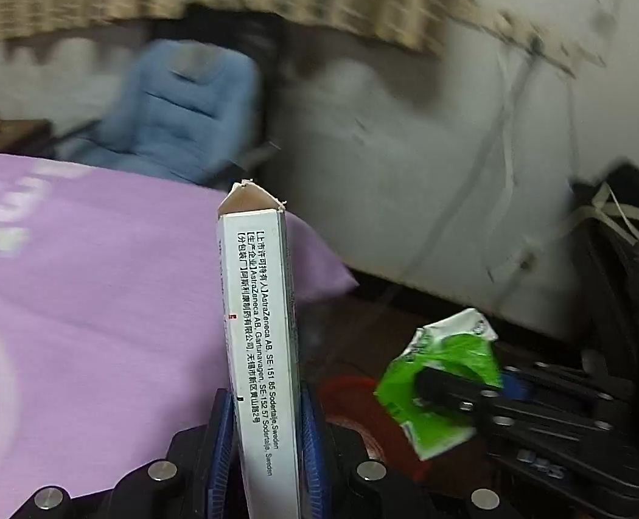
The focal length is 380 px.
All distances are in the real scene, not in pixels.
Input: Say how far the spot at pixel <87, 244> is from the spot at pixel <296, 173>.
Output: 90.1 cm
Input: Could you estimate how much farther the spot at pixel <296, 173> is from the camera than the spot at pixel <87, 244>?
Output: 86.1 cm
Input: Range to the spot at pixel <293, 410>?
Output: 9.8 cm
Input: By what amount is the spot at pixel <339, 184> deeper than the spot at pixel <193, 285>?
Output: 86.5 cm
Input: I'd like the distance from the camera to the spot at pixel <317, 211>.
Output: 117.0 cm
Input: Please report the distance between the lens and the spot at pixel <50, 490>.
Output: 5.4 cm
